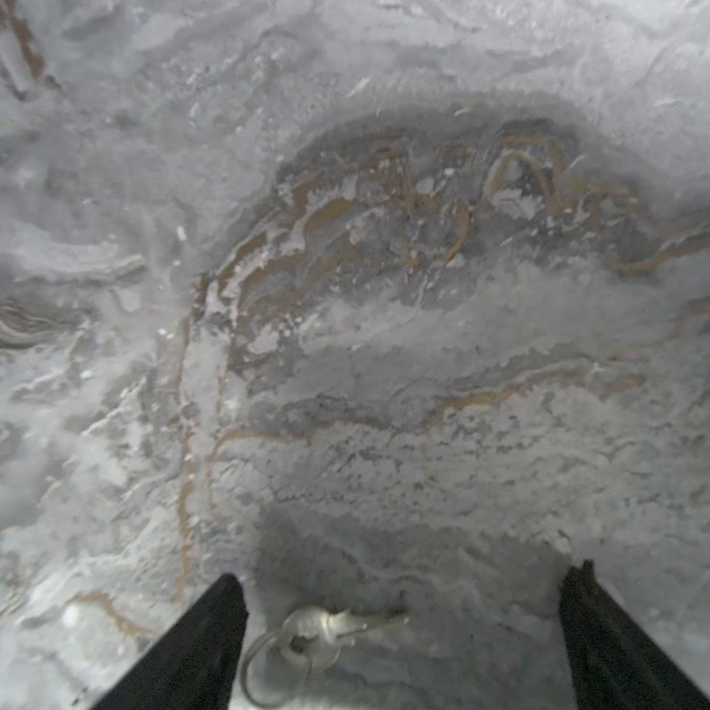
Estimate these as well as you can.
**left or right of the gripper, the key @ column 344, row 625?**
left

